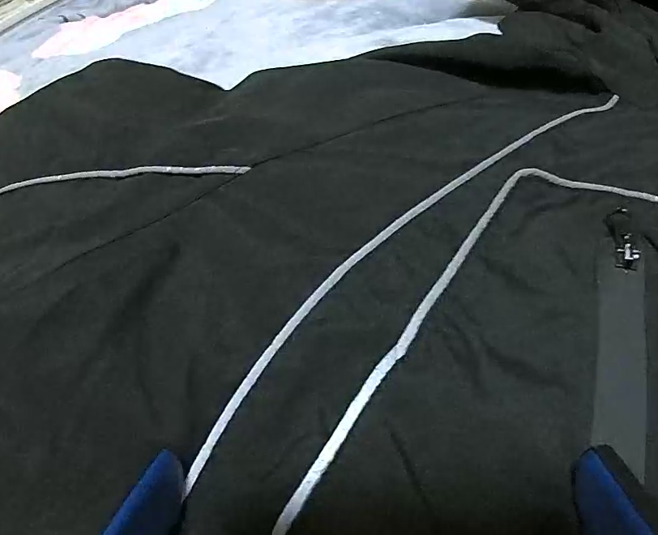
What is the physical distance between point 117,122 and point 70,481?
0.17m

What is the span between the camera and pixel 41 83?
397 mm

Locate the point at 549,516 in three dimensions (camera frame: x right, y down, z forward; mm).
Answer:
(43, 49, 83)

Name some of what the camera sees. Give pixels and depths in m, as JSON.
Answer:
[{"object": "chest pocket", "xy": [547, 340], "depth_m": 0.110}]

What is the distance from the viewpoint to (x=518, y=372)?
4.11 inches

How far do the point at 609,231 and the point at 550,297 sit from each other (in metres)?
0.04

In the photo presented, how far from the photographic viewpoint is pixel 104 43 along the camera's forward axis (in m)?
0.44

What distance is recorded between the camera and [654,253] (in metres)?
0.13

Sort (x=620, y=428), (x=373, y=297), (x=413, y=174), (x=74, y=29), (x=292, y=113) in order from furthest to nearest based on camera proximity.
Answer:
(x=74, y=29) > (x=292, y=113) > (x=413, y=174) > (x=373, y=297) > (x=620, y=428)

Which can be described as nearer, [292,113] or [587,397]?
[587,397]

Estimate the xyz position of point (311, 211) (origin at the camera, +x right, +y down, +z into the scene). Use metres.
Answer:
(-0.005, -0.017, 0.149)

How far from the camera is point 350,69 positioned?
0.23 meters

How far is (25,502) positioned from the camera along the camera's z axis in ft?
0.31

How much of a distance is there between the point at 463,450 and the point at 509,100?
0.16m

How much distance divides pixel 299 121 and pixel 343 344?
0.364 feet

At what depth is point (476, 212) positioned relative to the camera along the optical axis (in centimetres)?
14.6

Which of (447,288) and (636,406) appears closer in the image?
(636,406)

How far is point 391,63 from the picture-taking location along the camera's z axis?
9.30 inches
